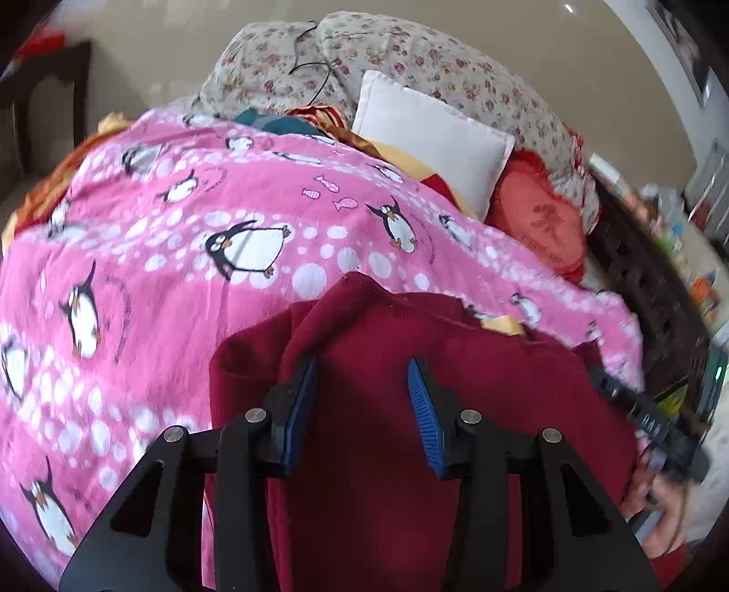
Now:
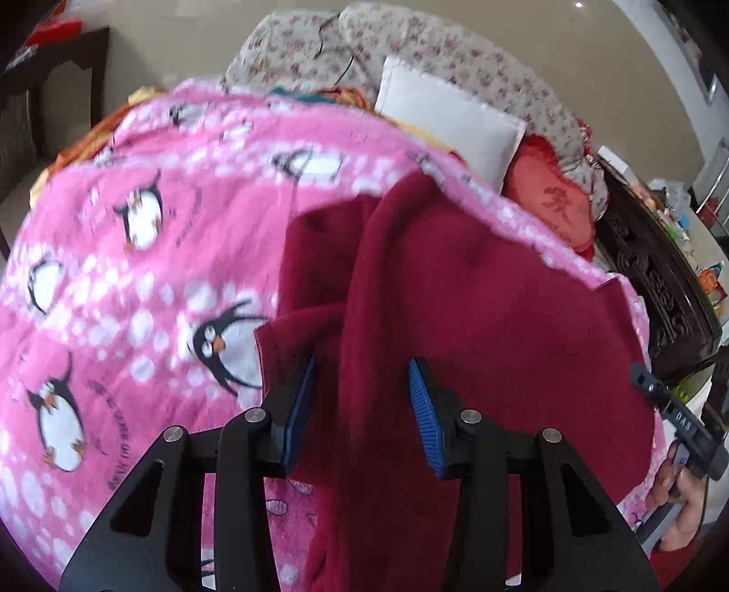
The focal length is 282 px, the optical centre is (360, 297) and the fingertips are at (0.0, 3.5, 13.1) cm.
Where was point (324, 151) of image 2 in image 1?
[266, 225]
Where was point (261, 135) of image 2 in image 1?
[201, 201]
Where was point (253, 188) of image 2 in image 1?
[182, 290]
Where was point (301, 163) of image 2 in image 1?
[237, 248]
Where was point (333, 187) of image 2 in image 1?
[269, 285]
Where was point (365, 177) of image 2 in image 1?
[311, 261]
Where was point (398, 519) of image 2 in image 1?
out of view
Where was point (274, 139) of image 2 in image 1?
[214, 207]
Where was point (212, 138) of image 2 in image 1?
[158, 196]
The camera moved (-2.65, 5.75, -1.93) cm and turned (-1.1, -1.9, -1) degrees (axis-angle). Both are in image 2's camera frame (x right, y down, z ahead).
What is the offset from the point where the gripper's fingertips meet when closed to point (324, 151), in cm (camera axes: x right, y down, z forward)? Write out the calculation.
Same point in image 1: (266, 225)
Lens distortion: too large to triangulate
Depth by eye ≈ 19.3 cm
Right of the camera ≈ -2.7 cm
Down from the camera ≈ -11.1 cm
From the fingertips = (right, down, depth) - fingertips = (-2.7, -11.1, 19.3) - (0.0, 3.5, 13.1) = (-2.7, -14.6, 6.2) cm
Would closing now pinch that exact spot? no
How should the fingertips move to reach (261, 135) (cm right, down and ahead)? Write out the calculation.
Same point in image 1: (201, 201)
Lens distortion: too large to triangulate
Depth by eye ≈ 19.5 cm
Right of the camera ≈ -8.1 cm
Down from the camera ≈ -13.4 cm
From the fingertips = (right, down, depth) - fingertips = (-8.1, -13.4, 19.5) - (0.0, 3.5, 13.1) = (-8.1, -16.9, 6.4) cm
Would closing now pinch that exact spot? no
